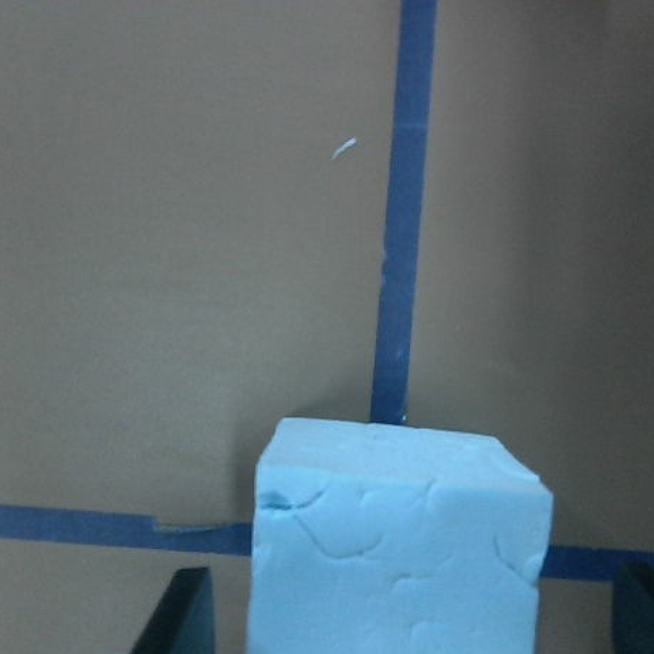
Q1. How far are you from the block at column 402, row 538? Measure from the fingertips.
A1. 35 millimeters

